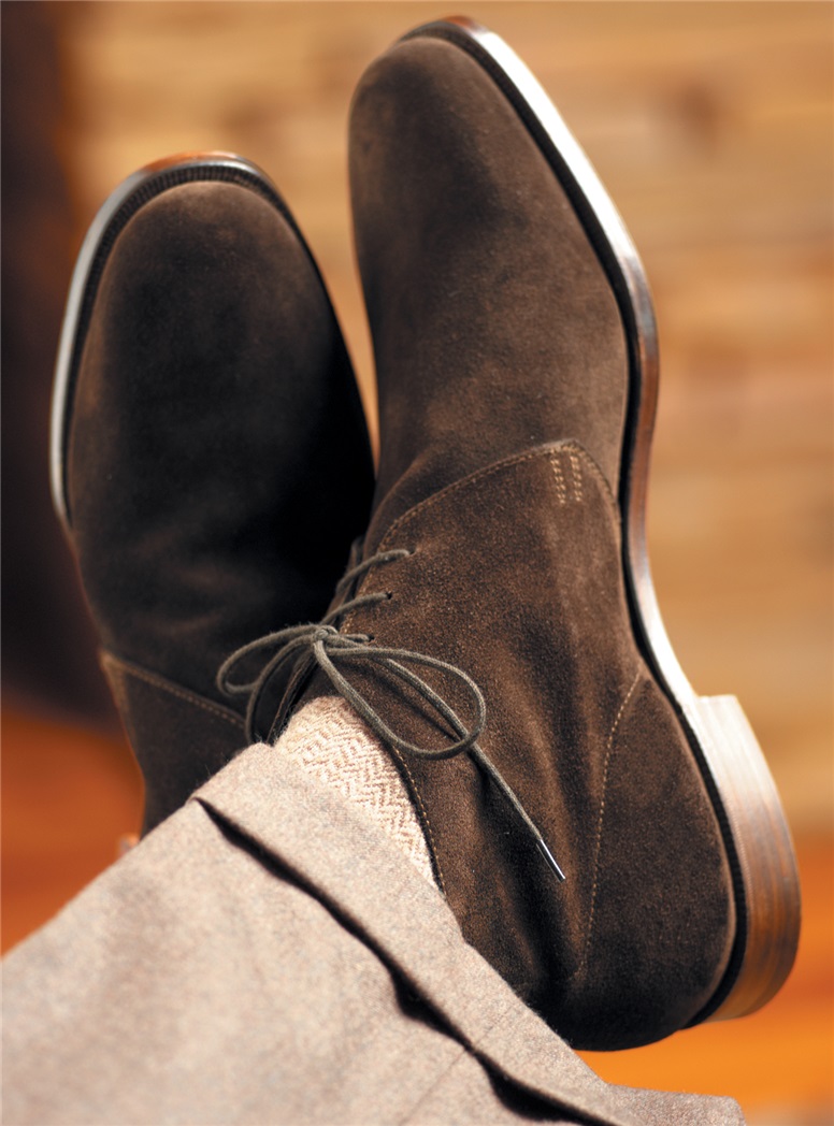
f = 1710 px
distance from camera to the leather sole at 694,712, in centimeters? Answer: ~47.9 centimeters
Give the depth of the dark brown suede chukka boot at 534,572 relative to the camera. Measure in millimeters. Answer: ~465 millimeters
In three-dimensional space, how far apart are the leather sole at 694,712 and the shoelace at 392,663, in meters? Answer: ~0.097 meters
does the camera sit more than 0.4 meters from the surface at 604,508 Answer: yes
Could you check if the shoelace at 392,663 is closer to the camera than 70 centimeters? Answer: yes
